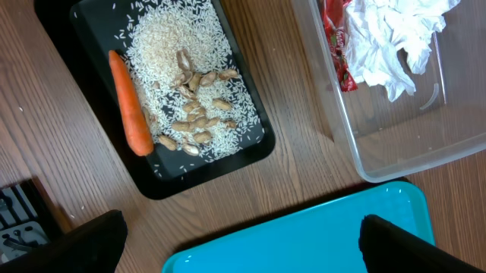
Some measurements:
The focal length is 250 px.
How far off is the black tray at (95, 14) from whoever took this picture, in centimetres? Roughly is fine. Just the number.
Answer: 29
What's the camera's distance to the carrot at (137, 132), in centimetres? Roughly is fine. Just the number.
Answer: 31
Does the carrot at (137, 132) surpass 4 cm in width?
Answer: no
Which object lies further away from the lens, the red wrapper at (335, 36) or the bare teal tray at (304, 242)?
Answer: bare teal tray
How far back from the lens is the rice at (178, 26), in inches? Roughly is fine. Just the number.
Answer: 12
